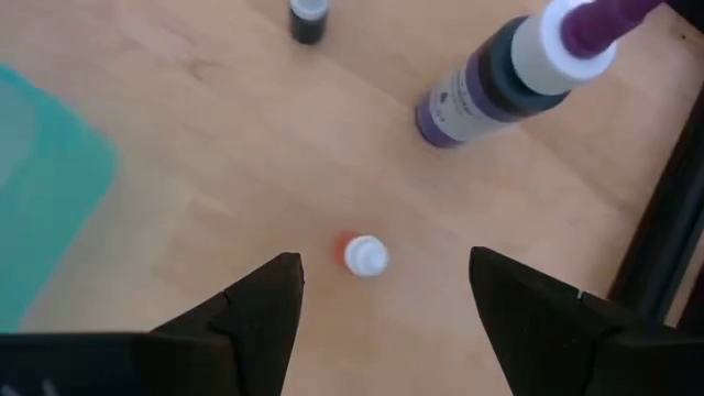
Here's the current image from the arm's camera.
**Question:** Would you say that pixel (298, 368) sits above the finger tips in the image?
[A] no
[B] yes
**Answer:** A

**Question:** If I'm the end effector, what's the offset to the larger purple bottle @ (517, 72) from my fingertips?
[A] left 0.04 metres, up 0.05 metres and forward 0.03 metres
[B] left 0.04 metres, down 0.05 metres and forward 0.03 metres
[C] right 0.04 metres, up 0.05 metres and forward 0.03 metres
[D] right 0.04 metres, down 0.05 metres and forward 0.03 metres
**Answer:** C

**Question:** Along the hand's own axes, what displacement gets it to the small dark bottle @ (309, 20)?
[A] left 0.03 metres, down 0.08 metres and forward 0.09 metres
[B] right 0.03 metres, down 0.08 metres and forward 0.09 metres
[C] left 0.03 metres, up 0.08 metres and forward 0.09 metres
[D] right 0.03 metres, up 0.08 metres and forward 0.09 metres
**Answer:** C

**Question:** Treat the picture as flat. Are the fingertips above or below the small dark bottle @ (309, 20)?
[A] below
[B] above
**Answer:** A

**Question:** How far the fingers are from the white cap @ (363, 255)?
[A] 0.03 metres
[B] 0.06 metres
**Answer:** B

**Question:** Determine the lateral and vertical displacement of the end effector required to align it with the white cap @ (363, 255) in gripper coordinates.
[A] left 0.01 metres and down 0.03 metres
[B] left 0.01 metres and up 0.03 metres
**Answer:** A

